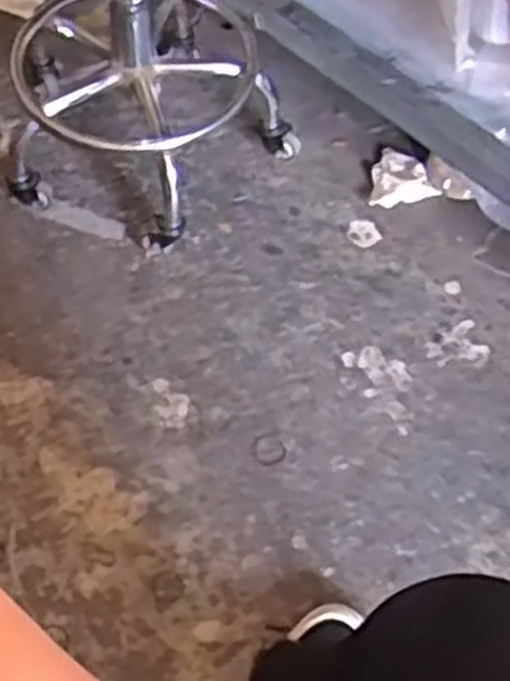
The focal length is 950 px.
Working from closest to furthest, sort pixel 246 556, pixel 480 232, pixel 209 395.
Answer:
pixel 246 556 → pixel 209 395 → pixel 480 232

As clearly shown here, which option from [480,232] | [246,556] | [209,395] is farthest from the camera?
[480,232]

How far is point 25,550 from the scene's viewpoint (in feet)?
2.990

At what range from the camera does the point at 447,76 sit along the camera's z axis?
1.055 m

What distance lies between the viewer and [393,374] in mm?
1051

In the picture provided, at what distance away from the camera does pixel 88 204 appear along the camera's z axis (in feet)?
3.687

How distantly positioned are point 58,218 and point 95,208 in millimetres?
46

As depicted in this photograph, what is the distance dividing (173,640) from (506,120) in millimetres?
631

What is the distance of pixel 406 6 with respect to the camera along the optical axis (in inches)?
44.85

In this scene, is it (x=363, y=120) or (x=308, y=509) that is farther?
(x=363, y=120)

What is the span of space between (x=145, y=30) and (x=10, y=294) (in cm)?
32.4

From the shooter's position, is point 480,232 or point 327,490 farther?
point 480,232

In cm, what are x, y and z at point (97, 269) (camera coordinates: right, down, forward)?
(-18.3, -8.2, 108.6)

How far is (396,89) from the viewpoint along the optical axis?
1.008 metres

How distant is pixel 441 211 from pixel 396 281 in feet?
0.355

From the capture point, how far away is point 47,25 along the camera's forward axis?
1.082 m

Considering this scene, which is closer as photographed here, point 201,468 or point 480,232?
point 201,468

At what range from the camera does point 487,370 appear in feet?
3.512

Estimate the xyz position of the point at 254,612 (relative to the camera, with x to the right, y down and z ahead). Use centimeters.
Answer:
(-0.2, 25.6, 91.6)

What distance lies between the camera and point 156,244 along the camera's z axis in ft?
3.530

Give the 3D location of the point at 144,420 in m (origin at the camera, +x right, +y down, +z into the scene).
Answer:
(-0.118, 0.084, 1.001)

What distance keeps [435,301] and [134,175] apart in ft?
1.256
